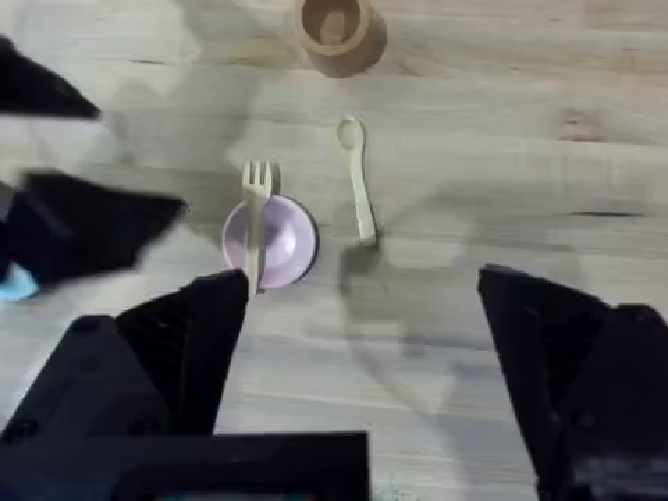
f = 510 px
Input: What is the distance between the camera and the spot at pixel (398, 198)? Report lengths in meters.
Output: ~0.427 m.
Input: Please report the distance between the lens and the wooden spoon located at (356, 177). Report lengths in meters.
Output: ~0.426 m.
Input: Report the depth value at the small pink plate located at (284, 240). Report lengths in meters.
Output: ~0.436 m.
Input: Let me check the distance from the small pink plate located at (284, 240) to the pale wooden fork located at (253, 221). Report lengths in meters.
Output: ~0.030 m.
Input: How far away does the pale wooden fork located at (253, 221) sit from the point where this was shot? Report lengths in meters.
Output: ~0.427 m.
